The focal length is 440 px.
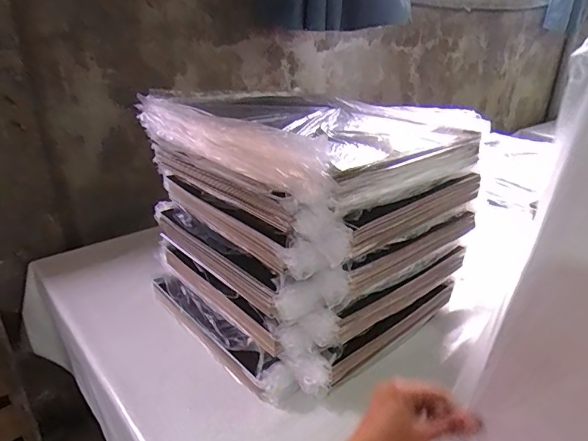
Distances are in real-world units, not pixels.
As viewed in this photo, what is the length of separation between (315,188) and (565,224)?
0.951ft

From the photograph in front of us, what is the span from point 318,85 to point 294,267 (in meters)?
1.109

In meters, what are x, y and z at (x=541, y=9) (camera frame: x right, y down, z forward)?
(1.238, -1.055, 2.149)

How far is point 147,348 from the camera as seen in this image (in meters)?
0.903

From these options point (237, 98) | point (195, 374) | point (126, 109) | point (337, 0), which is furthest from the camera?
point (337, 0)

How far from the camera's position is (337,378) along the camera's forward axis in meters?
0.703

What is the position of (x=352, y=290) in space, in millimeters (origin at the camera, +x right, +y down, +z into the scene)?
(88, 106, 656)

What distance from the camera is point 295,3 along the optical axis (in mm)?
1285

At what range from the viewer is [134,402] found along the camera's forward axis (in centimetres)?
82.9

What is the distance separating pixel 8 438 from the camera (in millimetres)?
1073

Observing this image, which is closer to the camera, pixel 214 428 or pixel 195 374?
pixel 214 428

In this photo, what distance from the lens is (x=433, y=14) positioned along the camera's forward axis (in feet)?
5.922

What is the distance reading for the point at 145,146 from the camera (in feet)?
3.926

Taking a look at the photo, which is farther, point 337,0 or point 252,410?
point 337,0

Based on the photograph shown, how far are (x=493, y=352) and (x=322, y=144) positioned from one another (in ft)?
1.016

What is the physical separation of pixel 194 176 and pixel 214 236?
109 millimetres

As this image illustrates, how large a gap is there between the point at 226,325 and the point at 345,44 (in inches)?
45.38

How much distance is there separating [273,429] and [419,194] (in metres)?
0.428

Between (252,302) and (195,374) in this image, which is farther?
(195,374)

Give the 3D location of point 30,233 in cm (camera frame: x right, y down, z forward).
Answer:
(-63.1, 3.2, 106.1)

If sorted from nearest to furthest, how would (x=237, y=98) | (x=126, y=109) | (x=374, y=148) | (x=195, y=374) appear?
(x=374, y=148)
(x=195, y=374)
(x=237, y=98)
(x=126, y=109)

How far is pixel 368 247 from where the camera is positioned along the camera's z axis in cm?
63.9

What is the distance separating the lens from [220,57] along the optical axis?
1.273 metres
